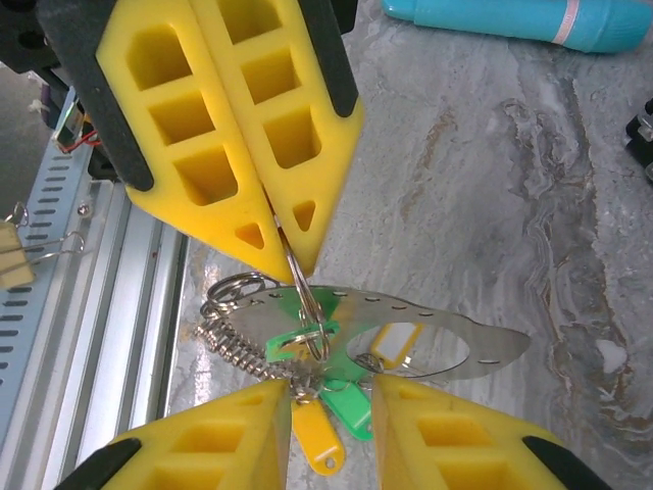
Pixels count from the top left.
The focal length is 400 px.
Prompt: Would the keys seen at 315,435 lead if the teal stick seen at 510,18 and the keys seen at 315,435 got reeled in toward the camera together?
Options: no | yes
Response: yes

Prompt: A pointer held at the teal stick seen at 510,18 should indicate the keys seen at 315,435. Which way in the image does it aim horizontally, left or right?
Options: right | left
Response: left

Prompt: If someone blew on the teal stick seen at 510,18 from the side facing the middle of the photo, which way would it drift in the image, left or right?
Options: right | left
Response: right

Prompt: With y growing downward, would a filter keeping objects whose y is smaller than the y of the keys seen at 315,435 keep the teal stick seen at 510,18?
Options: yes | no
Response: yes

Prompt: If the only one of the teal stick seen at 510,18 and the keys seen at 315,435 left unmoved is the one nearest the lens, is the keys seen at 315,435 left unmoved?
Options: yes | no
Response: yes

